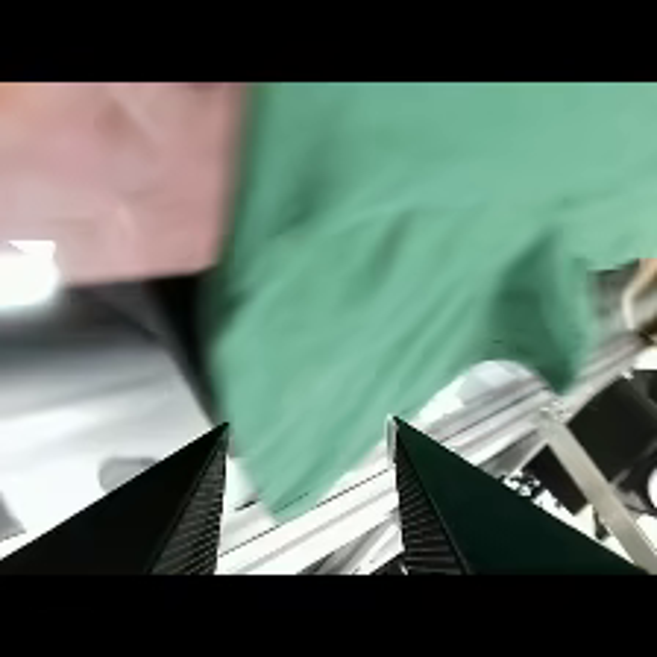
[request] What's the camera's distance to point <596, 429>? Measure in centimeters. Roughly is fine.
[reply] From the lens, point <596, 429> is about 69 centimetres away.
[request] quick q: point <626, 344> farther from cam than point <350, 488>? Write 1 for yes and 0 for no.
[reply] 1
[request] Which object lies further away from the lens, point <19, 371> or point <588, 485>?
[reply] Comparing point <19, 371> with point <588, 485>, the object at greater depth is point <588, 485>.
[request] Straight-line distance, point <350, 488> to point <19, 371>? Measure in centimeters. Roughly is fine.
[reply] Point <350, 488> and point <19, 371> are 29 centimetres apart.
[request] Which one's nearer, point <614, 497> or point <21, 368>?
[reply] In the depth comparison of point <614, 497> and point <21, 368>, the closer one is point <21, 368>.
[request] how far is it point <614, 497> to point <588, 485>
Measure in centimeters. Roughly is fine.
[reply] Point <614, 497> and point <588, 485> are 2 centimetres apart.
